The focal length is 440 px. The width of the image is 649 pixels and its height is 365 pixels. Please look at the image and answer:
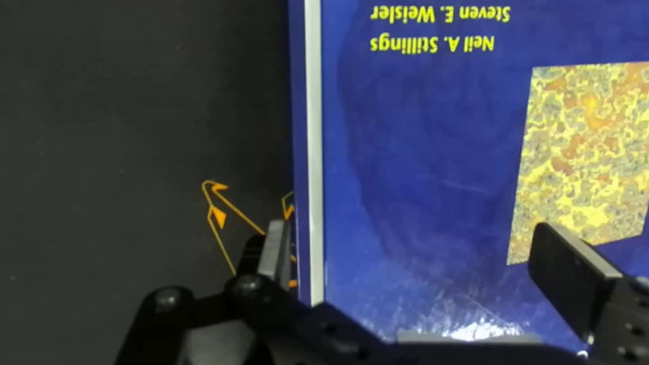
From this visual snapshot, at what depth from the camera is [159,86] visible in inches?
5.69

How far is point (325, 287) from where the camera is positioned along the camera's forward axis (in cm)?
14.6

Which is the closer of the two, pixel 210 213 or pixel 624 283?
pixel 624 283

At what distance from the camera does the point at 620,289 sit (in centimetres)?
11.1

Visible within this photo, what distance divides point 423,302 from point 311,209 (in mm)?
59

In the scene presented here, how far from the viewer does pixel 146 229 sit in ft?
0.516

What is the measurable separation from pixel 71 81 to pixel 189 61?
36 millimetres

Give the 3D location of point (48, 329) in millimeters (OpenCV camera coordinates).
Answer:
(-98, 52, 156)

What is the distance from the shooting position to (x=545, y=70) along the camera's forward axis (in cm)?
14.9

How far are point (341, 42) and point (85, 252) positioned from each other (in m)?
0.112

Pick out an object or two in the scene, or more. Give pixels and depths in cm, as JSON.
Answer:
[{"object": "cover", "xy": [426, 143], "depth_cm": 14.1}]

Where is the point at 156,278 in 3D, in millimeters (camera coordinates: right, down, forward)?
(-62, 36, 164)

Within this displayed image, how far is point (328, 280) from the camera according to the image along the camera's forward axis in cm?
14.6

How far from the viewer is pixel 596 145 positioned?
168 millimetres

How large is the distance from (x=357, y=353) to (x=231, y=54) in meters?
0.106

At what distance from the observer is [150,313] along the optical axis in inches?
3.93

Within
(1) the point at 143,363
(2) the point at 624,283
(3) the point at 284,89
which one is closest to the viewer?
(1) the point at 143,363

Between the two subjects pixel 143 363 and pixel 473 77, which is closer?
pixel 143 363
